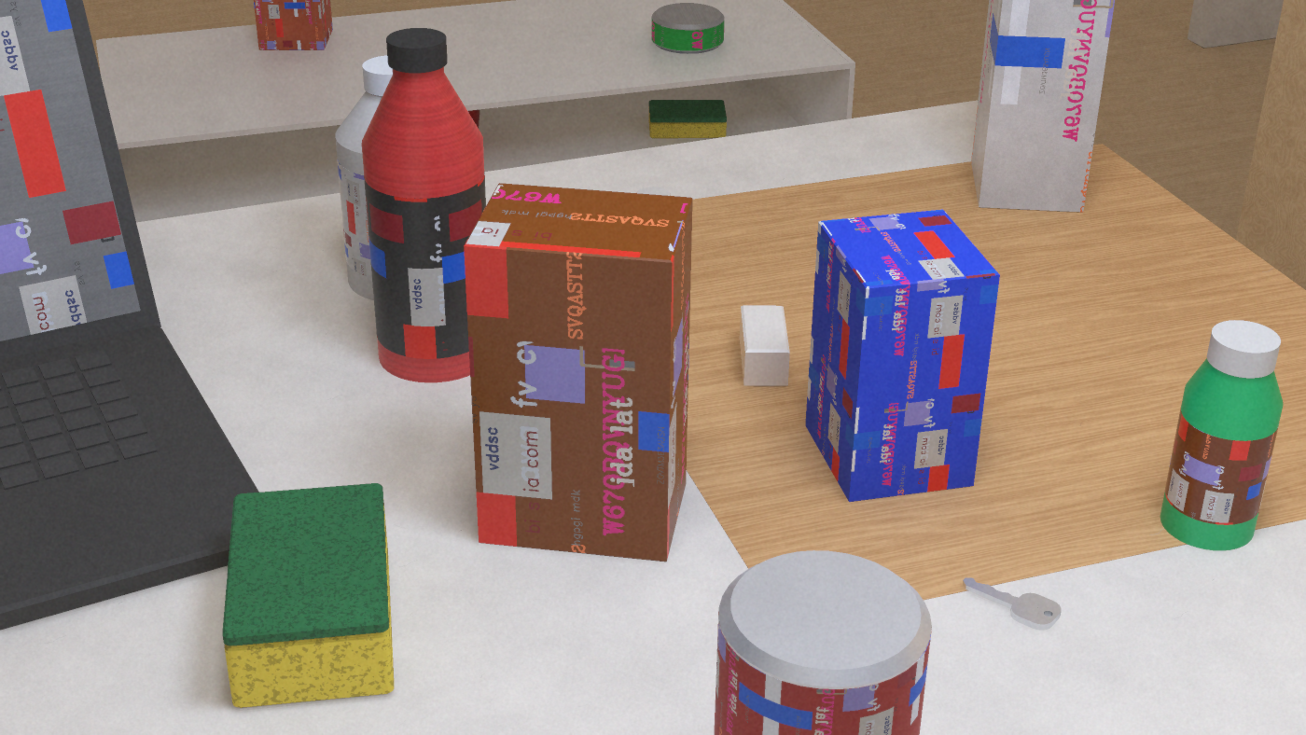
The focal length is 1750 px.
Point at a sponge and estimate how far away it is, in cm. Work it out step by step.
Position in the image: (308, 596)
Endpoints: (225, 601), (389, 589)
Span in the image = √((389 − 225)² + (601 − 589)²) = 164 px
Actual span ≈ 6.7 cm
Depth = focal length × actual span ÷ span in the image = 1750 × 6.7 ÷ 164 = 71.5 cm
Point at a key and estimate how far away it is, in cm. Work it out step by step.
Position in the image: (1021, 606)
Endpoints: (963, 582), (1056, 619)
Span in the image = √((1056 − 963)² + (619 − 582)²) = 100 px
Actual span ≈ 4.5 cm
Depth = focal length × actual span ÷ span in the image = 1750 × 4.5 ÷ 100 = 78.8 cm
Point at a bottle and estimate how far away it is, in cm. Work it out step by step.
Position in the image: (1225, 439)
Endpoints: (1203, 549), (1248, 321)
Span in the image = √((1248 − 1203)² + (549 − 321)²) = 232 px
Actual span ≈ 11.0 cm
Depth = focal length × actual span ÷ span in the image = 1750 × 11.0 ÷ 232 = 83.0 cm
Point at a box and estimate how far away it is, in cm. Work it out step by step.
Position in the image: (579, 368)
Endpoints: (570, 551), (579, 189)
Span in the image = √((579 − 570)² + (551 − 189)²) = 362 px
Actual span ≈ 16.8 cm
Depth = focal length × actual span ÷ span in the image = 1750 × 16.8 ÷ 362 = 81.2 cm
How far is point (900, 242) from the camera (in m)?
0.833
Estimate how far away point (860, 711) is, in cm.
58.5
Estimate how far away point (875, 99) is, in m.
3.664
